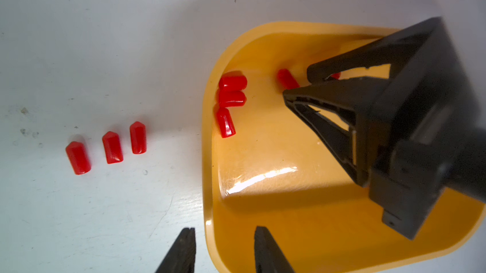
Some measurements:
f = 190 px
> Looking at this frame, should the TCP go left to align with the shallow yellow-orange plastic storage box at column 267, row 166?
nope
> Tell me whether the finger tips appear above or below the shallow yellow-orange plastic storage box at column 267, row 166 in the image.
below
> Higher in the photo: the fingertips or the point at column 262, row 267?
the fingertips
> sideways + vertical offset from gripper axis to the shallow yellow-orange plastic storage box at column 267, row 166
39 millimeters to the right, 28 millimeters down
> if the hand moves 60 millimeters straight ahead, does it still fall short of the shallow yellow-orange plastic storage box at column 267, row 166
yep
